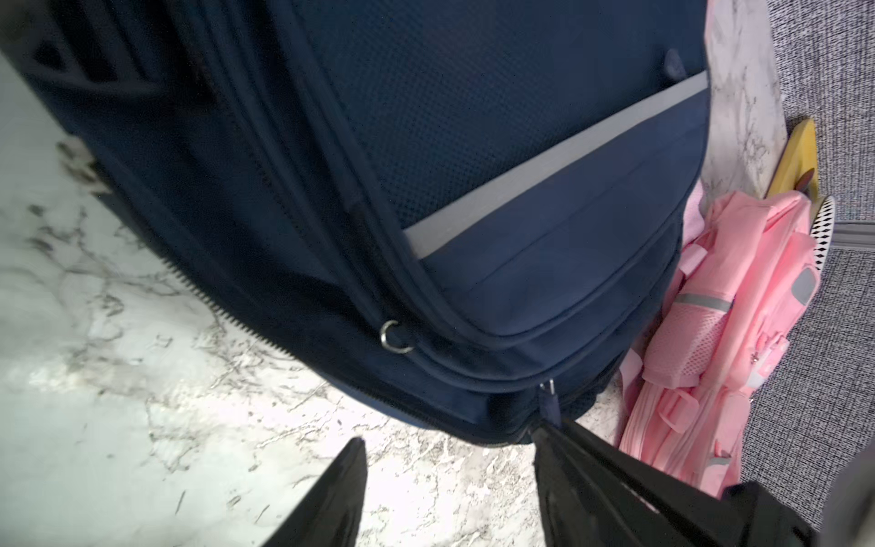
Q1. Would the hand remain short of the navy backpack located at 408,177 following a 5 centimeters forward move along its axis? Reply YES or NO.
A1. NO.

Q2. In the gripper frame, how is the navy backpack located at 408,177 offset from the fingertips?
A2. Left by 1.0 centimeters, up by 7.2 centimeters, forward by 2.8 centimeters.

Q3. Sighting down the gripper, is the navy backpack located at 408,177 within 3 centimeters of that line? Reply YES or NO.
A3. NO.

